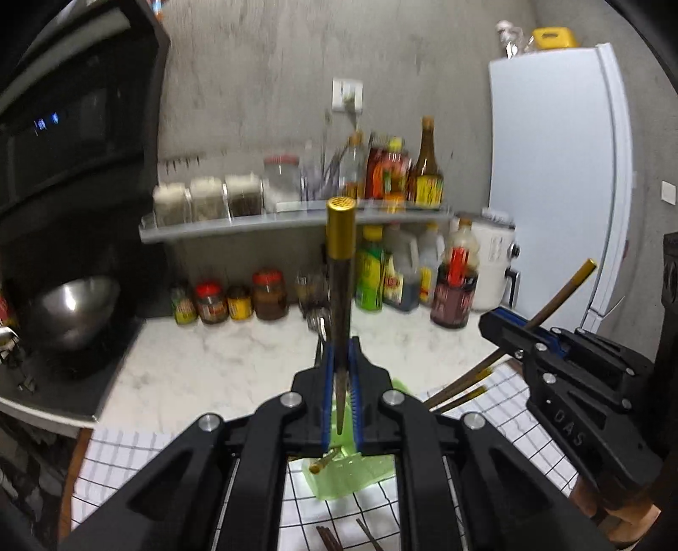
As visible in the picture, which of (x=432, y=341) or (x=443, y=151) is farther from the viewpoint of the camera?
(x=443, y=151)

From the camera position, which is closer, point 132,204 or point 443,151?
point 132,204

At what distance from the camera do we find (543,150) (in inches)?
21.01

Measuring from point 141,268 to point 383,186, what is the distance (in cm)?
70.3

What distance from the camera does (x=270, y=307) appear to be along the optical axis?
0.68m

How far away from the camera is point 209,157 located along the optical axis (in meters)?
0.55

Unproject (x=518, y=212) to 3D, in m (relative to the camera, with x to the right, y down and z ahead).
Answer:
(0.602, -0.244, 0.696)

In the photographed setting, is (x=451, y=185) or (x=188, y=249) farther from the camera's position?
(x=451, y=185)

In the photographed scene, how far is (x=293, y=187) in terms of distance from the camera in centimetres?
57.2

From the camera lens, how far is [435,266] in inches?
28.76

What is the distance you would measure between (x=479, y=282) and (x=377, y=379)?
72.7cm

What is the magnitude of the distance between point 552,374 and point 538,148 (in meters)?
0.85

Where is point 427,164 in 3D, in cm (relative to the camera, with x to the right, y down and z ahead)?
(23.8, -32.2, 61.2)

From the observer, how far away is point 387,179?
609 millimetres

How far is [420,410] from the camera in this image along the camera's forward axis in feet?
0.23

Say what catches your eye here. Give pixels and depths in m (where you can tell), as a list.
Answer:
- marble counter (220, 365): 0.519 m
- gold cap (340, 229): 0.071 m
- steel bowl (72, 305)
- white checked cloth (509, 407): 0.390 m
- white fridge (559, 170)

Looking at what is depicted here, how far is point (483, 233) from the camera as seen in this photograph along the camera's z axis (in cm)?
63.8

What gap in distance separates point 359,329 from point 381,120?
1.948 feet
